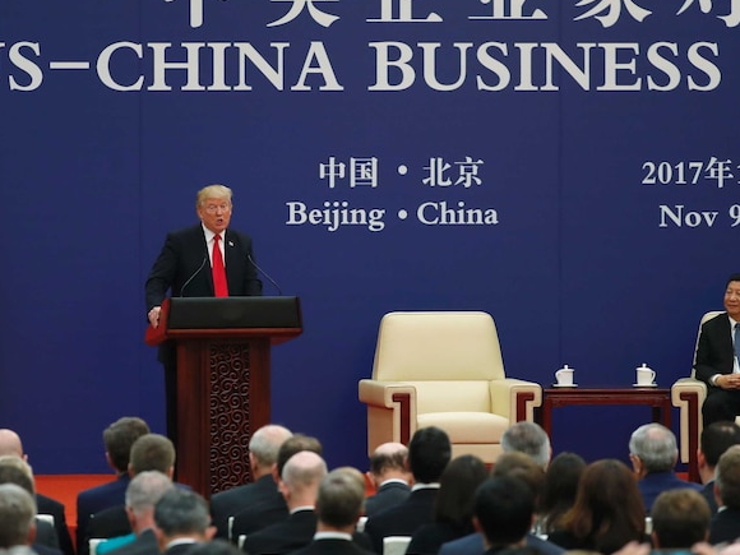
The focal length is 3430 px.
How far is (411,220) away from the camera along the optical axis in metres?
20.1

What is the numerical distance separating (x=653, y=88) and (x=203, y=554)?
13.1 meters

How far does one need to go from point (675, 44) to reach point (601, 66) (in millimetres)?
454

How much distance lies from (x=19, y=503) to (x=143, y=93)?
11.3 meters

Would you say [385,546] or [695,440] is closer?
[385,546]

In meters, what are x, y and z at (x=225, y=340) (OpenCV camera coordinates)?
(-0.61, 0.26, 14.42)

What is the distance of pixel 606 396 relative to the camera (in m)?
18.5

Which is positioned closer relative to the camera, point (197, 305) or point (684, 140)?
point (197, 305)

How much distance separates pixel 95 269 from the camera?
19.9 m

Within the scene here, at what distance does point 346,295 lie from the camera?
20126mm

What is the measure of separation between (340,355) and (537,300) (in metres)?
1.21

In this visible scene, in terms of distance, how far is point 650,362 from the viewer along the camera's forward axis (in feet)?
66.5

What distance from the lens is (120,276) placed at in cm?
1993

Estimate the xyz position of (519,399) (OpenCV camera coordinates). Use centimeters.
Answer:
(79, 65, 1814)

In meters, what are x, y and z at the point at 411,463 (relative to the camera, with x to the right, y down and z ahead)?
(0.14, 0.62, 11.35)

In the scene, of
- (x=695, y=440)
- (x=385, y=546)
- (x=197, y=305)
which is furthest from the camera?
(x=695, y=440)

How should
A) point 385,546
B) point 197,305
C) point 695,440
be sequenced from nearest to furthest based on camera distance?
point 385,546 < point 197,305 < point 695,440

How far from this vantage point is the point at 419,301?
66.1 feet

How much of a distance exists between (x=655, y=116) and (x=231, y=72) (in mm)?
2504

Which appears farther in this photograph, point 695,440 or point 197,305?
point 695,440

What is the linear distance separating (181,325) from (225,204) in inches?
80.8

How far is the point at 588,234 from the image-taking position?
2024 cm

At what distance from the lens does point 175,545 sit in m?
8.94
